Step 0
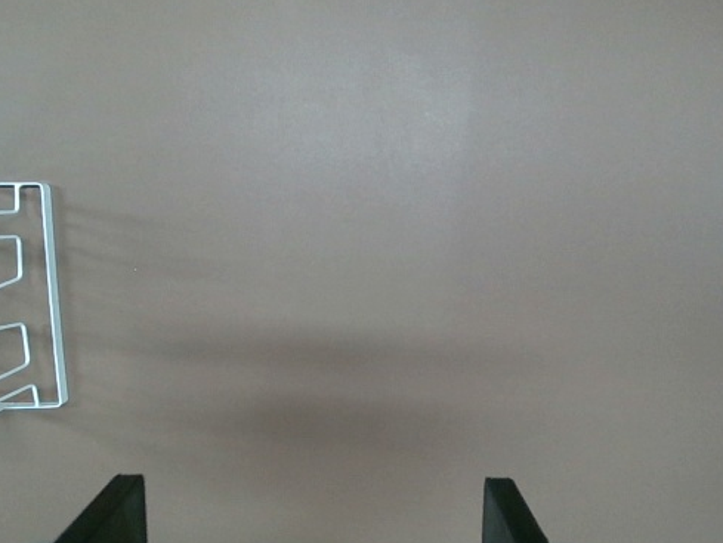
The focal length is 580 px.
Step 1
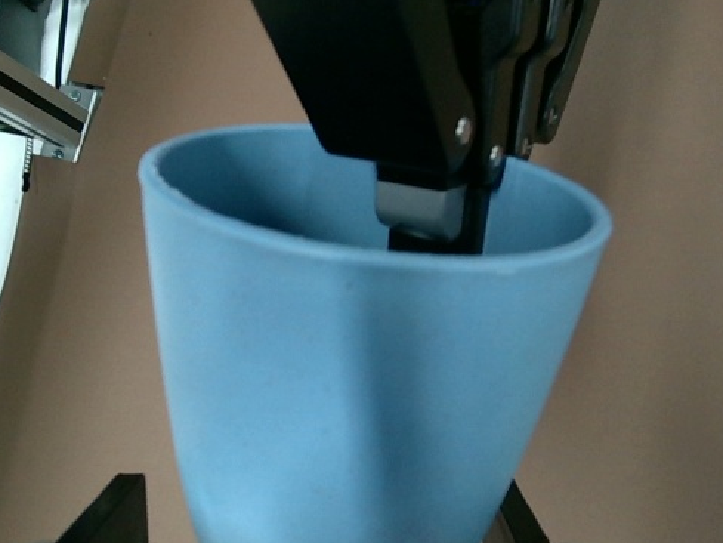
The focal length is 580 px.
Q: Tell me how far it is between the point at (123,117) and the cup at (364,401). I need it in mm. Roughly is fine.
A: 528 millimeters
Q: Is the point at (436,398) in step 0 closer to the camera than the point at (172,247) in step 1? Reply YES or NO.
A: NO
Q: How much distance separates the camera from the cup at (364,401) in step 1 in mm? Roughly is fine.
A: 101 millimeters
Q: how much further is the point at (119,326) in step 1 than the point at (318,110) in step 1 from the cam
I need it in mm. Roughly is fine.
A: 381 millimeters
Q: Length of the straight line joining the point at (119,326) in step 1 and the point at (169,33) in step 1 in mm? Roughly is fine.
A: 285 millimeters
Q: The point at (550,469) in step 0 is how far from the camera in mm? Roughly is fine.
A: 594 millimeters
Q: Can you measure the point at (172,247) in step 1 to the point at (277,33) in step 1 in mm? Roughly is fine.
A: 52 millimeters
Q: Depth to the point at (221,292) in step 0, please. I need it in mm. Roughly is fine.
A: 574 millimeters
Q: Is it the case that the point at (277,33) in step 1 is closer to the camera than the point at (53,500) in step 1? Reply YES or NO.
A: YES
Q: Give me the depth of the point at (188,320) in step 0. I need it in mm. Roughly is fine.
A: 577 millimeters
